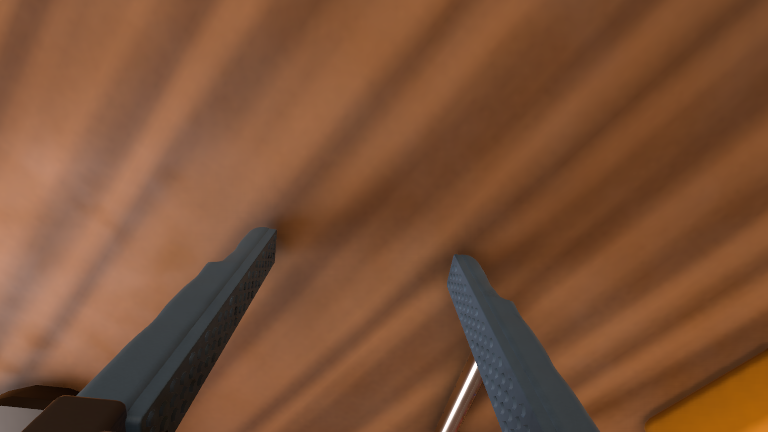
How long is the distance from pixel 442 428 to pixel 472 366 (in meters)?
0.048

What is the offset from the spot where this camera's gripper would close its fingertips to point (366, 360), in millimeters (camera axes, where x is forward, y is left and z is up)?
(29, 1, -59)

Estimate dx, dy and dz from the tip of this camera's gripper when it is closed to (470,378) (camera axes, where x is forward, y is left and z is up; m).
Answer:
(0.018, -0.054, -0.064)

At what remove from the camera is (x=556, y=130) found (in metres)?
0.145

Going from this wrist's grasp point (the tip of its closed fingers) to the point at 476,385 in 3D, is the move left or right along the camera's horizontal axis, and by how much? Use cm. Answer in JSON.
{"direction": "right", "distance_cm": 5.7}

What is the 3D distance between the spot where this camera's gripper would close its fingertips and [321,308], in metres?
0.039

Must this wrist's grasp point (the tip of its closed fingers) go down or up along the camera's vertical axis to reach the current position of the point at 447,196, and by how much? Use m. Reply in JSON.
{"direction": "up", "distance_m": 0.028}

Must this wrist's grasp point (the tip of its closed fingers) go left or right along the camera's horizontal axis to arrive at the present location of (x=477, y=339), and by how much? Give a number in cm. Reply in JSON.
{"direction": "right", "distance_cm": 4.1}

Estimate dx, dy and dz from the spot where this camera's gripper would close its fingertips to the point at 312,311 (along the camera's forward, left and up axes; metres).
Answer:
(0.017, 0.028, -0.029)

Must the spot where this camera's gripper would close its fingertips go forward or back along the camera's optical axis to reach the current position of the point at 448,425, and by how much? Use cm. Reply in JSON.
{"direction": "forward", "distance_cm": 3.2}

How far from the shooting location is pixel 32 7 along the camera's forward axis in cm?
13.3

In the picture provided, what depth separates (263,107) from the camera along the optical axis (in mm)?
145

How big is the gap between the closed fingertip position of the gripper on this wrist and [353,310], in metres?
0.033

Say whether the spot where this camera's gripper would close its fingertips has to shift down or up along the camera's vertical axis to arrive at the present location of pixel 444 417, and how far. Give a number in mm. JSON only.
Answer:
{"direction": "down", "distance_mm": 94}

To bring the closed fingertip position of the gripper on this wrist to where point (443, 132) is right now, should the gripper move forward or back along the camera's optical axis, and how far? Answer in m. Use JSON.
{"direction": "back", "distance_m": 0.020}

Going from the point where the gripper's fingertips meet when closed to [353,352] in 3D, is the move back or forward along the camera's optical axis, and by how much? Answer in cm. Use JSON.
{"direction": "forward", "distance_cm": 2.7}

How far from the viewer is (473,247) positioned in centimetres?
16.7

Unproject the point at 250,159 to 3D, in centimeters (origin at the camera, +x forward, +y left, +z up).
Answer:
(15.3, 5.7, 2.4)
